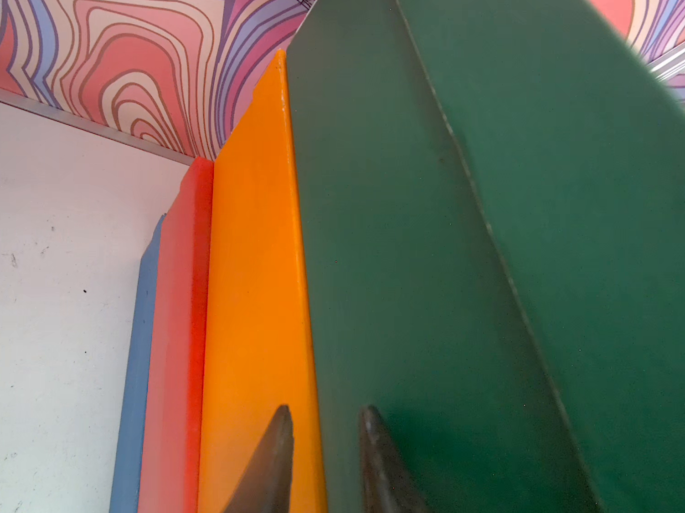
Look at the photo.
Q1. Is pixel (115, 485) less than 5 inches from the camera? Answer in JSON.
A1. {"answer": false}

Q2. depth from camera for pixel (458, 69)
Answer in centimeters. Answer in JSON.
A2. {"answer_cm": 9.7}

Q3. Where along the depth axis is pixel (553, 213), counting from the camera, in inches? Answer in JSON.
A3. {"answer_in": 2.9}

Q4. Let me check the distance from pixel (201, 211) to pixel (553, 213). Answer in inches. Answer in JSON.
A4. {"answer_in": 9.8}

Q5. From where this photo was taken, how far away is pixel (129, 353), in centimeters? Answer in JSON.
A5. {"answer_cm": 36.9}

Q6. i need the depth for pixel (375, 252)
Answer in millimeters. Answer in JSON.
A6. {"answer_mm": 113}

